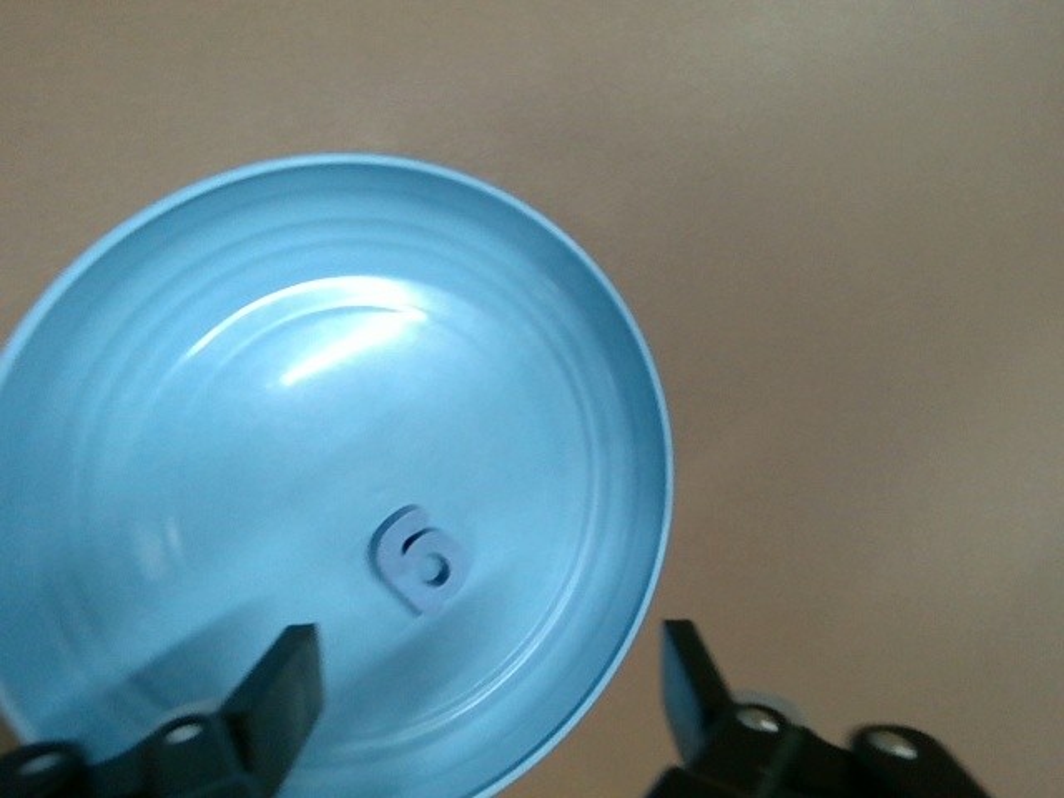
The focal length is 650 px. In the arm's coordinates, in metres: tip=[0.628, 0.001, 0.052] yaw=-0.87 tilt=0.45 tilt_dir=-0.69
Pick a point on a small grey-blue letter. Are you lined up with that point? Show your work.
Small grey-blue letter: at (416, 561)
Spot straight below the gripper: (438, 585)
Offset right in the image ≈ -0.006 m
Offset up in the image ≈ 0.009 m
Image right, in the arm's axes = (cos(yaw), sin(yaw)) = (cos(-0.87), sin(-0.87)) = (0.645, -0.764)
Image up, in the arm's axes = (-sin(yaw), cos(yaw)) = (0.764, 0.645)
Move = offset right × image right + offset up × image up = -0.006 × (0.645, -0.764) + 0.009 × (0.764, 0.645) = (0.003, 0.010) m
New position = tip + move = (0.628, 0.001) + (0.003, 0.010) = (0.631, 0.011) m
Distance to move = √(0.003² + 0.010²) = 0.010 m
Lined up (within 0.02 m)? 0.010 < 0.02, so yes
